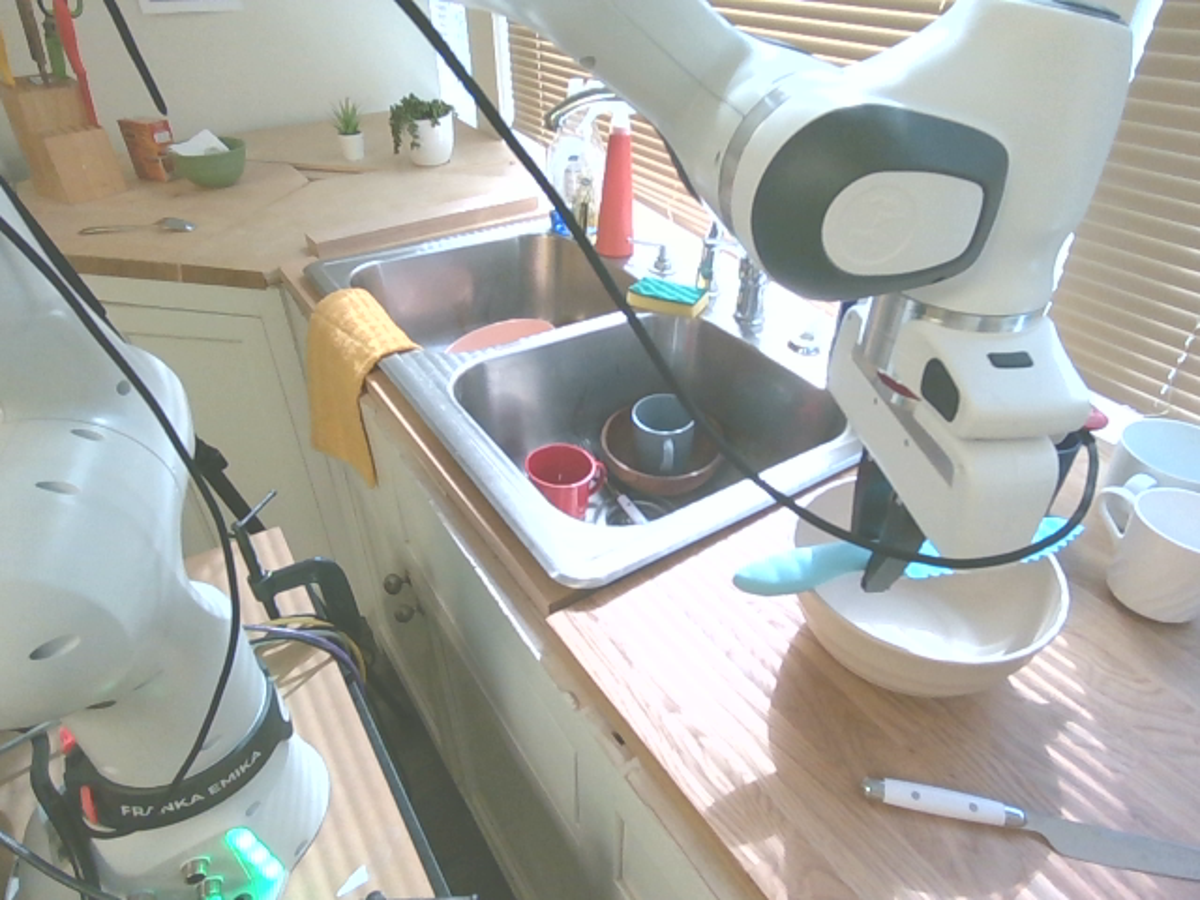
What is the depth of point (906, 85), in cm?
29.9
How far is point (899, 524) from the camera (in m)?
0.453
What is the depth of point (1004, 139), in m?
0.304
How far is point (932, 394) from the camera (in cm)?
36.8
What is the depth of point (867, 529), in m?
0.508
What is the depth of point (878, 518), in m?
0.502
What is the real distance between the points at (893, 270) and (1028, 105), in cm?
8.3
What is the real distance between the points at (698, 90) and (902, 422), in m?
0.217
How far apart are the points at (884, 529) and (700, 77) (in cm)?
29.2
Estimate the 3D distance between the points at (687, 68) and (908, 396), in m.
0.211
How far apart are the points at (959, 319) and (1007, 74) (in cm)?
10.9
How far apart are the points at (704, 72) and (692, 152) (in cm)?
3.9
